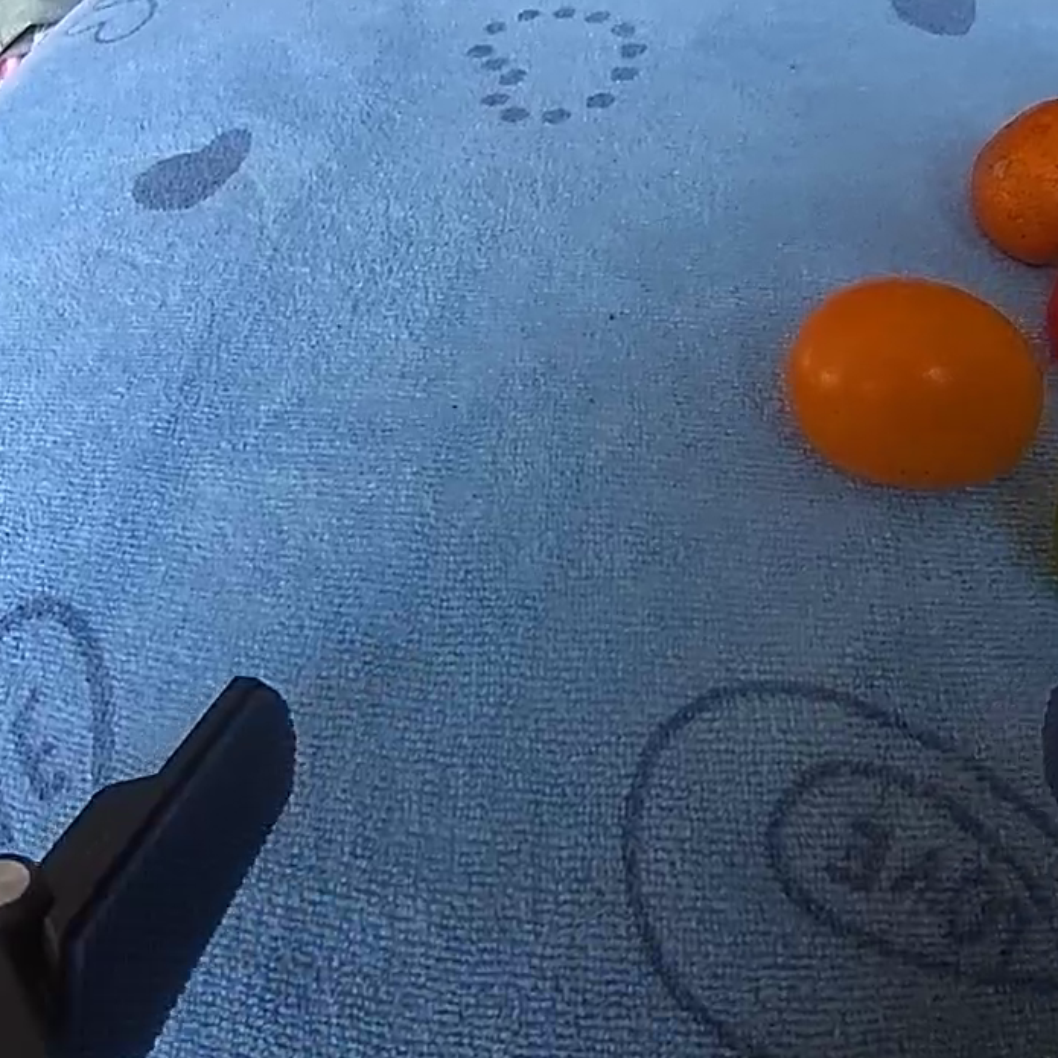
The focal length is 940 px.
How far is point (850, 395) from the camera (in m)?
0.15
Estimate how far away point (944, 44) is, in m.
0.27
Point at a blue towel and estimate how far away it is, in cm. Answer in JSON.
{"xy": [673, 999], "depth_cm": 10.8}
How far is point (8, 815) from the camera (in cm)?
11.4
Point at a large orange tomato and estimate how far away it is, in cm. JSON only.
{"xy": [909, 381], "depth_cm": 14.3}
